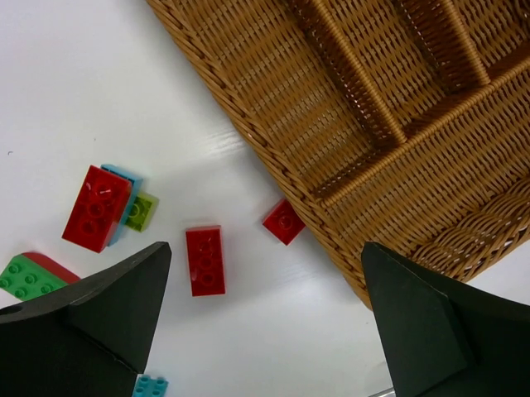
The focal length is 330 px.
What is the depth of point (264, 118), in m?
0.308
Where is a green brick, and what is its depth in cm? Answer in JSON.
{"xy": [146, 203], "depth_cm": 29.9}
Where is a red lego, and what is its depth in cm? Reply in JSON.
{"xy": [203, 240], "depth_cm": 30.2}
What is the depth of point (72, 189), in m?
0.308
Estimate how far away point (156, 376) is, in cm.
33.9
